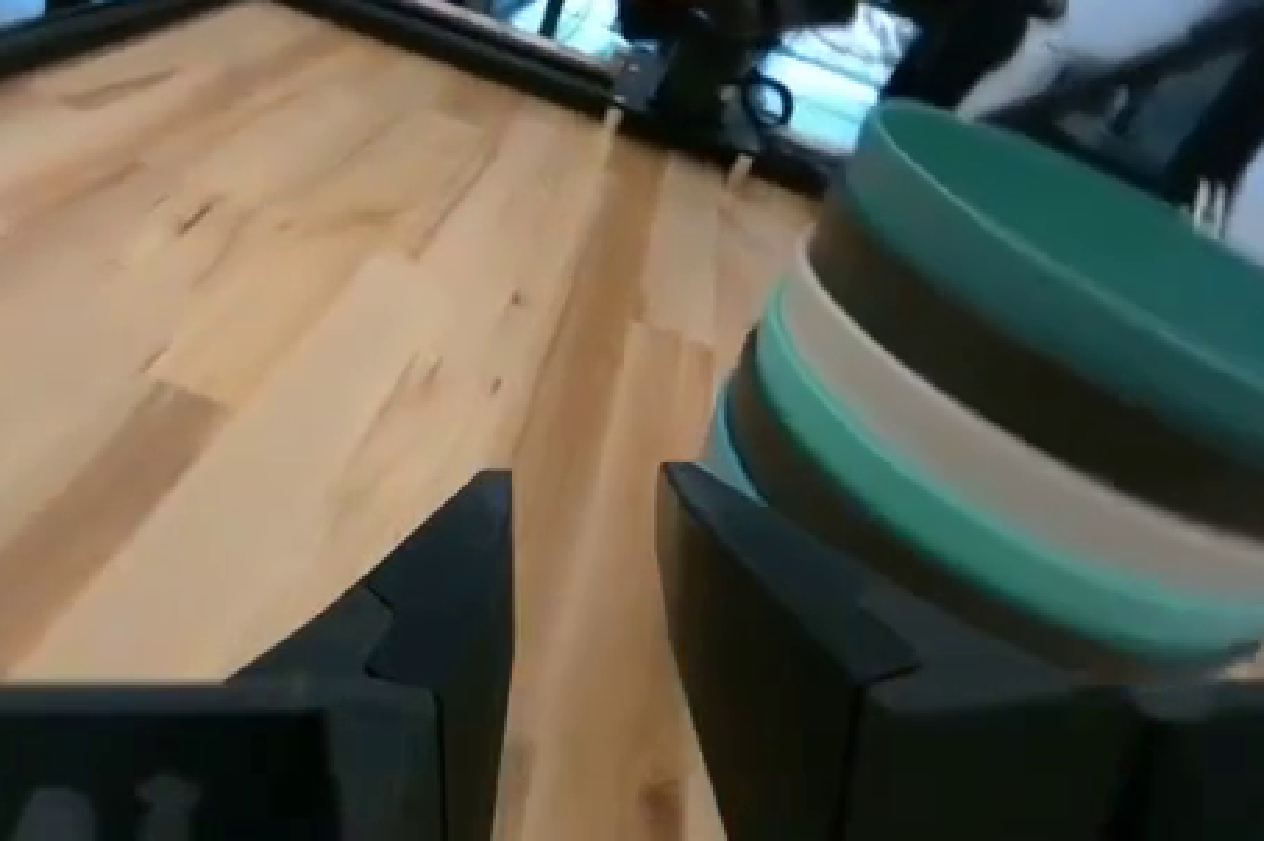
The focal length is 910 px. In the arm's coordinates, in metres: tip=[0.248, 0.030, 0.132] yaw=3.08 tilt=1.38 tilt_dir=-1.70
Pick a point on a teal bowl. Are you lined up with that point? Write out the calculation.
Teal bowl: pixel (945, 201)
Going straight down, the gripper lands: below the picture
Error right in the picture: about 0.081 m
Error up in the picture: about 0.097 m
Picture right, in the arm's axes = (cos(yaw), sin(yaw)) = (cos(3.08), sin(3.08)) = (-0.998, 0.062)
Picture up, in the arm's axes = (-sin(yaw), cos(yaw)) = (-0.062, -0.998)
Move = error right * picture right + error up * picture up = 0.081 * (-0.998, 0.062) + 0.097 * (-0.062, -0.998) = (-0.087, -0.092) m
New position = tip + move = (0.248, 0.030) + (-0.087, -0.092) = (0.161, -0.062) m
Length of the move = sqrt((-0.087)^2 + (-0.092)^2) = 0.127 m
Lined up (within 0.02 m)? 0.127 >= 0.02, so no
